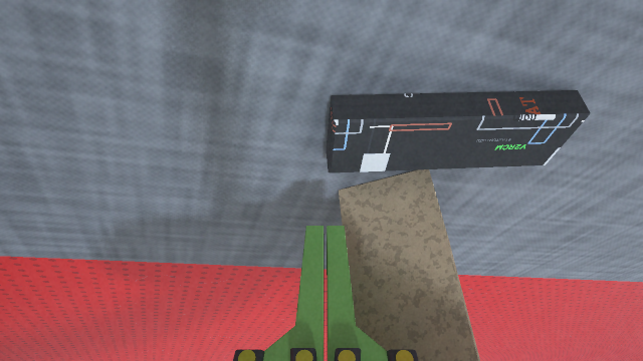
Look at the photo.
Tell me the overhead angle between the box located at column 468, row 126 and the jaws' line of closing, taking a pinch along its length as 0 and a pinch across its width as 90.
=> 3°.
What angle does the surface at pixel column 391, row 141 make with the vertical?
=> 90°.
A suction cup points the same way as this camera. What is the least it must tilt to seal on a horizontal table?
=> 58°.
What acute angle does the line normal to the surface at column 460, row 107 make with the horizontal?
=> 0°.
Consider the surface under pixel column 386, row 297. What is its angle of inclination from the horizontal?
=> 90°.
